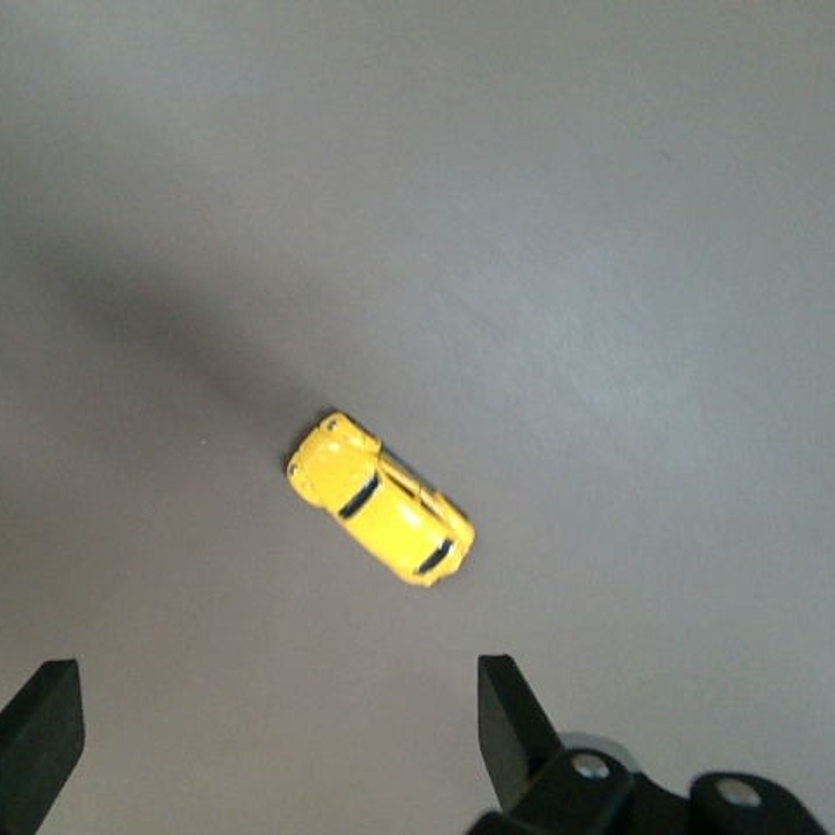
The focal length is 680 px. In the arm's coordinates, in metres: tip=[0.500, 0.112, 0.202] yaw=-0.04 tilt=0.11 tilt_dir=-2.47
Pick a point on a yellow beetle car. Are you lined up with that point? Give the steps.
Yellow beetle car: at (343, 470)
Where the gripper would land: (328, 483)
Offset right in the picture ≈ 0.007 m
Offset up in the picture ≈ 0.005 m
Picture right, in the arm's axes = (cos(yaw), sin(yaw)) = (cos(-0.04), sin(-0.04)) = (0.999, -0.040)
Picture up, in the arm's axes = (-sin(yaw), cos(yaw)) = (0.040, 0.999)
Move = offset right * picture right + offset up * picture up = 0.007 * (0.999, -0.040) + 0.005 * (0.040, 0.999) = (0.007, 0.005) m
New position = tip + move = (0.500, 0.112) + (0.007, 0.005) = (0.507, 0.117) m
Length of the move = sqrt(0.007^2 + 0.005^2) = 0.009 m
Lined up (within 0.02 m)? 0.009 < 0.02, so yes
